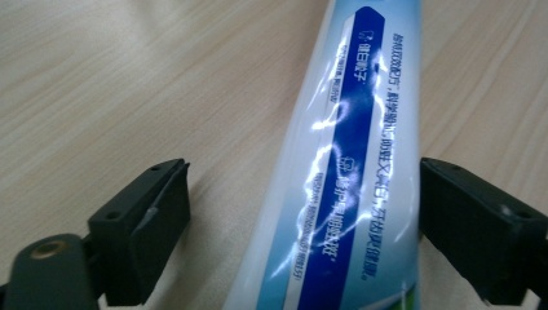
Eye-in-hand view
Q1. From where this photo was taken, how far away is the spot at pixel [487, 176]? Roughly is fine.
A1. 11 centimetres

Q2. Locate a tube and estimate the distance from the camera (centimetres).
A2. [343, 175], 9 centimetres

Q3. The spot at pixel [167, 101] — depth? Roughly is fine.
A3. 13 centimetres

